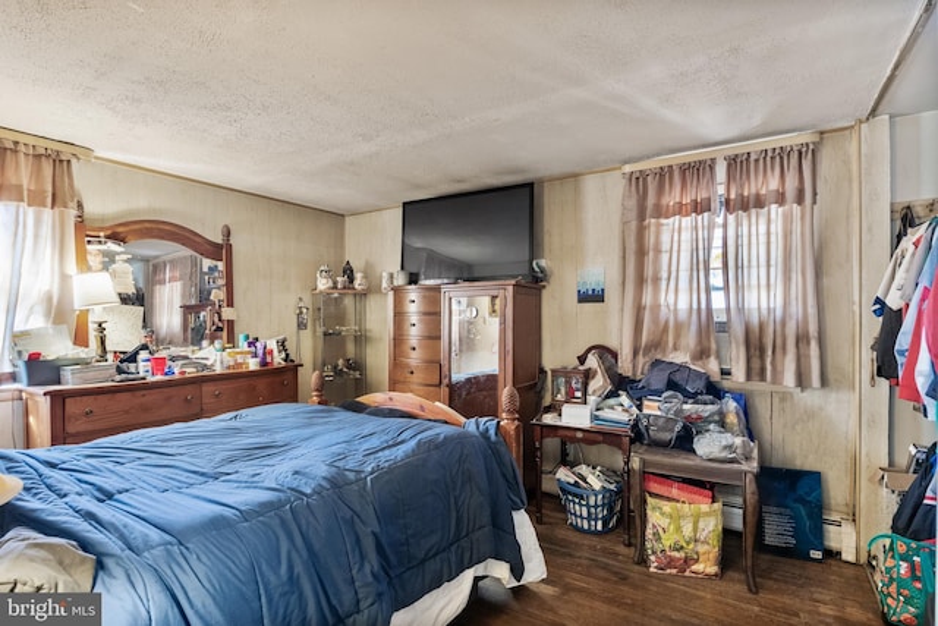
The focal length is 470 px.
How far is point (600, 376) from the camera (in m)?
3.219
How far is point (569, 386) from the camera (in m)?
3.225
